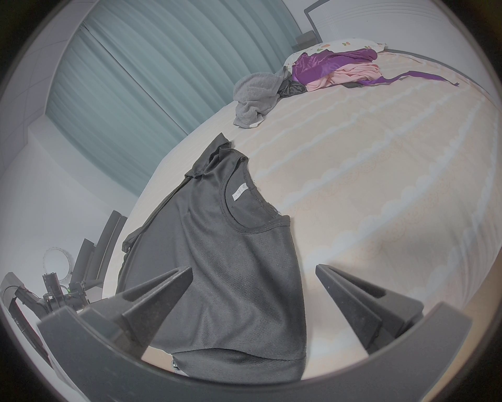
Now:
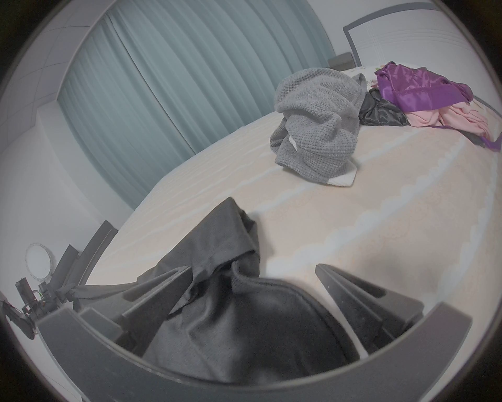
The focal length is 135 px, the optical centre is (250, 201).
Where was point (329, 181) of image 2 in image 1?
[249, 126]
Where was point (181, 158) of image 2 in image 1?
[175, 140]
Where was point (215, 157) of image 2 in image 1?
[206, 131]
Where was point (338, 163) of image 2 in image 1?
[250, 119]
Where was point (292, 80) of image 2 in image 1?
[239, 83]
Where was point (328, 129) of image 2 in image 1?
[244, 108]
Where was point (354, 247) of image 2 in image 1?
[250, 140]
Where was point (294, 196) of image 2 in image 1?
[239, 134]
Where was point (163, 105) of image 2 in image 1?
[153, 97]
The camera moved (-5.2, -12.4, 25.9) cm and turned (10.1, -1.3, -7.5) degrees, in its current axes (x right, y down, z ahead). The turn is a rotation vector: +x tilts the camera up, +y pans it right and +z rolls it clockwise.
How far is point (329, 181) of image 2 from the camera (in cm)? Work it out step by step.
In image 1: (249, 126)
Lens distortion: too large to triangulate
Depth by eye ≈ 12.8 cm
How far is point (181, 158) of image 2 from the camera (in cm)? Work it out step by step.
In image 1: (175, 140)
Lens distortion: too large to triangulate
Depth by eye ≈ 137.5 cm
